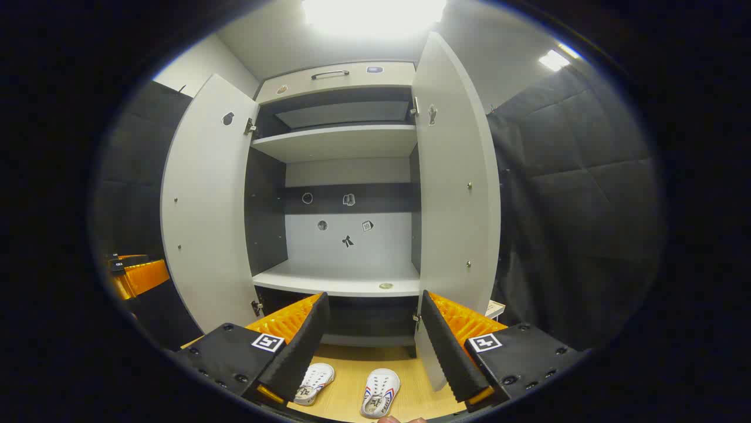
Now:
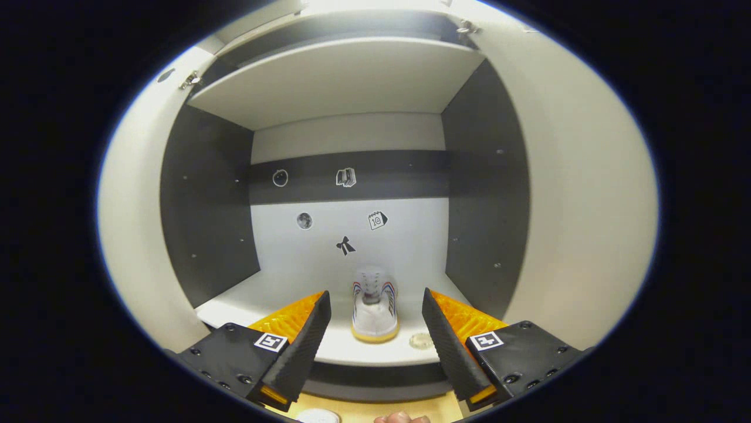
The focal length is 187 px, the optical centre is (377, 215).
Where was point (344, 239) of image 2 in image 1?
[346, 237]
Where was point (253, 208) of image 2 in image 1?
[287, 216]
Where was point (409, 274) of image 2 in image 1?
[388, 260]
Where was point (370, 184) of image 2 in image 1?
[363, 203]
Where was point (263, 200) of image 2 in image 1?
[294, 211]
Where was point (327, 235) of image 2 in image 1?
[336, 235]
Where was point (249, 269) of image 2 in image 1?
[283, 256]
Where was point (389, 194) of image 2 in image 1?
[375, 210]
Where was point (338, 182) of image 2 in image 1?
[344, 202]
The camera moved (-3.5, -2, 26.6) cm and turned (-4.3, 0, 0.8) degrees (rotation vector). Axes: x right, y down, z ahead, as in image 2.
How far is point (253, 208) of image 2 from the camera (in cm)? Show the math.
In image 1: (287, 216)
Lens distortion: too large to triangulate
Depth ≈ 40.6 cm
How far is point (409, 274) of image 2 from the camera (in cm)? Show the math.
In image 1: (388, 260)
Lens distortion: too large to triangulate
Depth ≈ 41.7 cm
